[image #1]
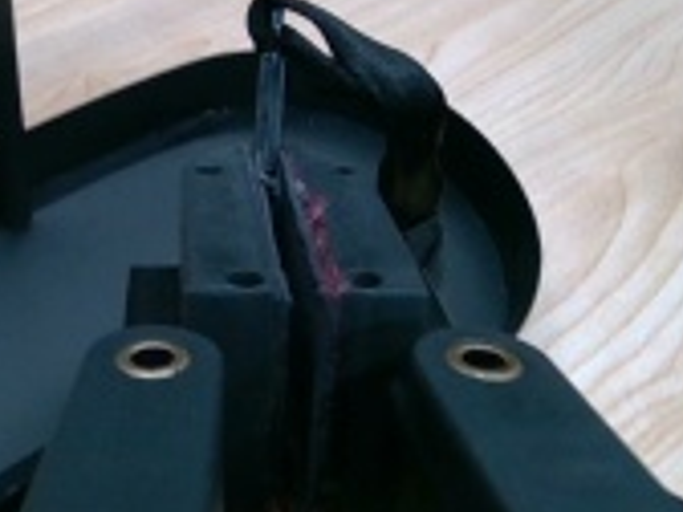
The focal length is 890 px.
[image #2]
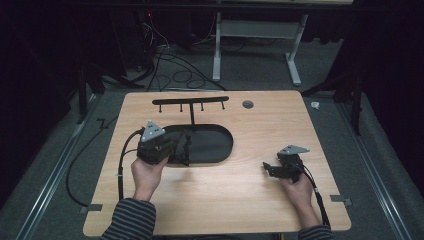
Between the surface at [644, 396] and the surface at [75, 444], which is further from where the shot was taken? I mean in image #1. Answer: the surface at [644, 396]
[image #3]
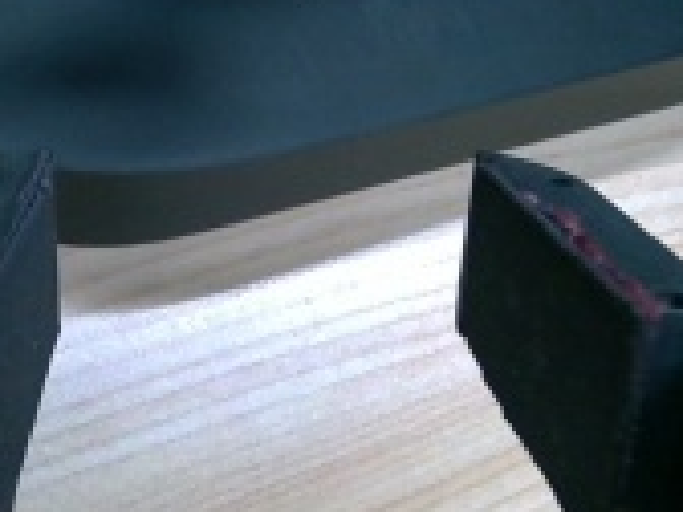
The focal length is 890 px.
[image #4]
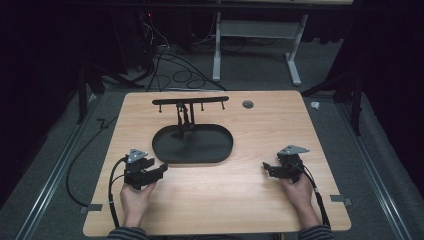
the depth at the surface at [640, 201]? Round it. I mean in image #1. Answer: 37 cm
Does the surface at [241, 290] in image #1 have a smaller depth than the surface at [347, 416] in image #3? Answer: yes
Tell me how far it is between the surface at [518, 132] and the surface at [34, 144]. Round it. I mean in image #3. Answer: 11 cm
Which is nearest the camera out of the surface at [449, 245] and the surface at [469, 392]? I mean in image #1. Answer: the surface at [469, 392]
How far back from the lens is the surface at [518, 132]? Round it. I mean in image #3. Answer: 22 cm
